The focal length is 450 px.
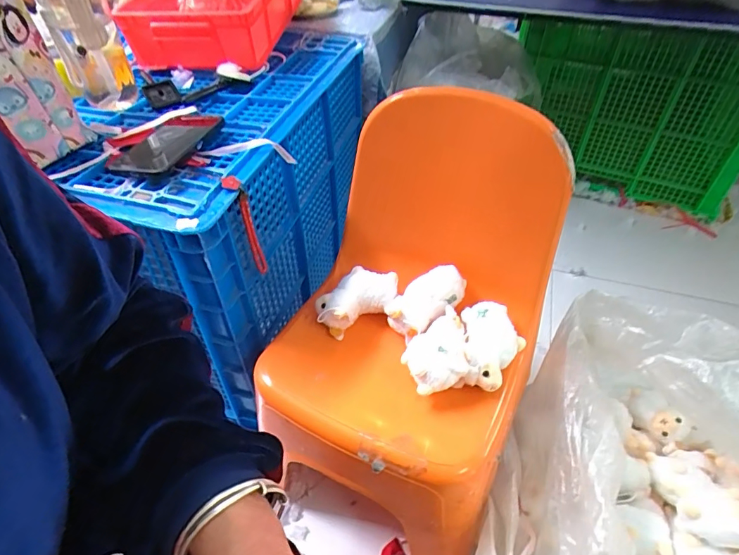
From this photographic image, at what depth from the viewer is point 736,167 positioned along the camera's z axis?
1262 mm

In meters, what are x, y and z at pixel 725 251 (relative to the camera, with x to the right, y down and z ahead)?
(0.970, -0.070, 1.229)

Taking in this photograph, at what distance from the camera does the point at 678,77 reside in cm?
116.7

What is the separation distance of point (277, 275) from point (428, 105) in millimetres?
352

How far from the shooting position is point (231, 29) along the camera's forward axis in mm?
716

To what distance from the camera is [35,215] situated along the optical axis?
235mm

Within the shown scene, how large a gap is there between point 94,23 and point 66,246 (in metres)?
0.551

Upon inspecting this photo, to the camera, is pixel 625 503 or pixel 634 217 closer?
pixel 625 503

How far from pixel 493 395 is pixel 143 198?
48.2cm

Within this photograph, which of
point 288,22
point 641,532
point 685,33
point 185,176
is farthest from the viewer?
point 685,33

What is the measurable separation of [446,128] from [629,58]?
0.934m

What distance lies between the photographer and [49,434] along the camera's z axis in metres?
0.244

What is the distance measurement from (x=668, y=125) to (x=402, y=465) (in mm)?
1265

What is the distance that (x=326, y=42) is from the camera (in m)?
0.835

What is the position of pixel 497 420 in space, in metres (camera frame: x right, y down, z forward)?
(0.158, 0.176, 0.556)

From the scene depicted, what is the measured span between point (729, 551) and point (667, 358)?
0.803ft

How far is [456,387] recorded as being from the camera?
579mm

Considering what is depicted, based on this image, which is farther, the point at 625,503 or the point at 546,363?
the point at 546,363

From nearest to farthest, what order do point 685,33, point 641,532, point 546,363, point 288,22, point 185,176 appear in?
1. point 185,176
2. point 641,532
3. point 546,363
4. point 288,22
5. point 685,33

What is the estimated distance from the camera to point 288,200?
2.315 ft

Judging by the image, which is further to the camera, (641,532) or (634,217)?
(634,217)

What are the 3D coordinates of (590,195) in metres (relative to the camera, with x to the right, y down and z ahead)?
(0.690, -0.256, 1.409)

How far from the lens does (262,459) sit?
28.6 centimetres
